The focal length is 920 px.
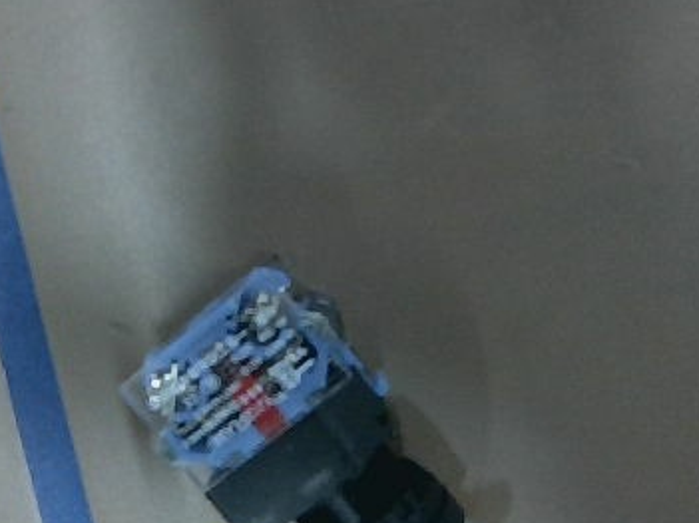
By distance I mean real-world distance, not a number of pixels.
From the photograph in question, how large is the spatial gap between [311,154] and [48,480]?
86mm

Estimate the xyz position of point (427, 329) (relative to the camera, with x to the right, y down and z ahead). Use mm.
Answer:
(16, 14, 187)

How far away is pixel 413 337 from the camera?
187mm

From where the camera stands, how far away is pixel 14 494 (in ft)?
0.62

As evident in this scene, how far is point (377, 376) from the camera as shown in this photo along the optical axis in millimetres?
178

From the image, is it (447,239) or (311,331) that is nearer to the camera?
(311,331)

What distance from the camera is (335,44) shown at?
176mm

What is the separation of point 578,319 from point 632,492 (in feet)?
0.13

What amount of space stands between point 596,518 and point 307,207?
9.0 cm

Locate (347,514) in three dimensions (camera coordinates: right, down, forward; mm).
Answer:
(0, 44, 162)

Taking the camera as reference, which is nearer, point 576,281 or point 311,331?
point 311,331

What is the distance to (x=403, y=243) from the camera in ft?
0.60

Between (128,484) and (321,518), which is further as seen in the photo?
(128,484)

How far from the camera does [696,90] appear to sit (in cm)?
18.2

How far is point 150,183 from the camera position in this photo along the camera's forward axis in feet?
0.58

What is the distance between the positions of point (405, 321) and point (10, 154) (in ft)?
0.27

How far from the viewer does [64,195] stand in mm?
178

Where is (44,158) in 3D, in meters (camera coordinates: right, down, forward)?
(-0.059, -0.020, 0.176)

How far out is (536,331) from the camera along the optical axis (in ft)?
0.62

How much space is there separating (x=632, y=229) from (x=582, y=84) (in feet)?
0.10

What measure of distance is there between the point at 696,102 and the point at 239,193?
91mm
